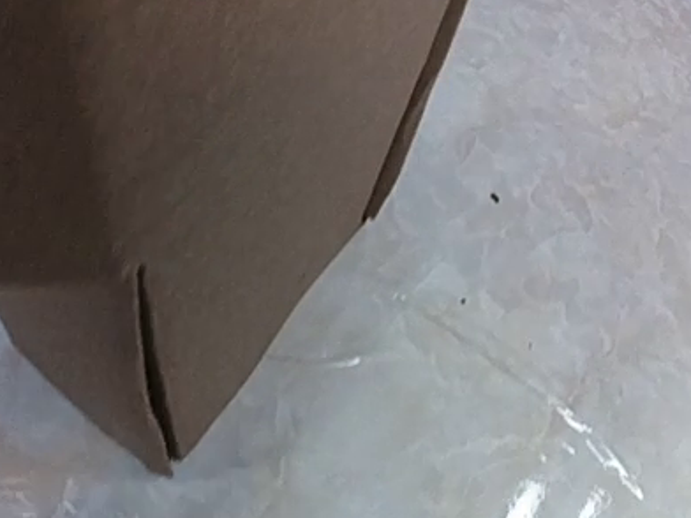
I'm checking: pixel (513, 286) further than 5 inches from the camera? yes
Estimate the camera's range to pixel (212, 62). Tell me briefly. Depth: 2.7 inches.
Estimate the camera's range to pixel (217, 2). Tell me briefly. Approximately 2.4 inches.
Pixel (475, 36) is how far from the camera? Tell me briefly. That's 11.8 inches.
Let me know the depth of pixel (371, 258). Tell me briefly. It's 8.3 inches away.
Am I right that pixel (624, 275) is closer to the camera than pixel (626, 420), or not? no
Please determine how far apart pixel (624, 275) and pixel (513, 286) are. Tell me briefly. 2.3 inches
